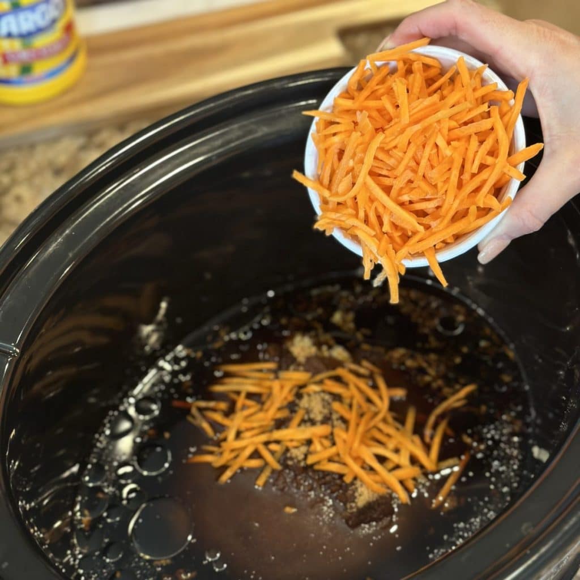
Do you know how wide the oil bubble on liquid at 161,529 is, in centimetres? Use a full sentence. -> The width of the oil bubble on liquid at 161,529 is 3.0 centimetres.
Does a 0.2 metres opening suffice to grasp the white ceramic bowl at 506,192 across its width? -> Yes
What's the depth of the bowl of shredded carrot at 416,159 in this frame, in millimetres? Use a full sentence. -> The bowl of shredded carrot at 416,159 is at a depth of 468 millimetres.
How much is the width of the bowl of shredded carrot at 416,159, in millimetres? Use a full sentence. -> The breadth of the bowl of shredded carrot at 416,159 is about 94 millimetres.
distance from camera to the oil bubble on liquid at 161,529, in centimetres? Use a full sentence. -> Seen from the camera, the oil bubble on liquid at 161,529 lies at a depth of 52.1 centimetres.
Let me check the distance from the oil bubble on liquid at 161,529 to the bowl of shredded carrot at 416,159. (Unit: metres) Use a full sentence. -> A string stretched from the oil bubble on liquid at 161,529 to the bowl of shredded carrot at 416,159 would measure 0.203 metres.
